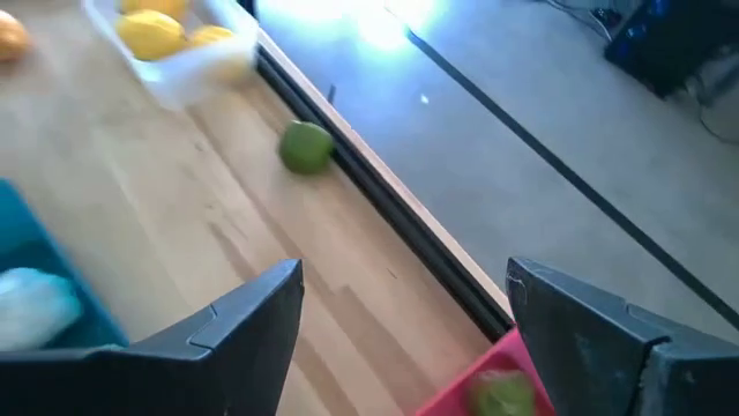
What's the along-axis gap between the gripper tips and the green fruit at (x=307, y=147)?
0.256 m
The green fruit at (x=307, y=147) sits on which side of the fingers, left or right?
left
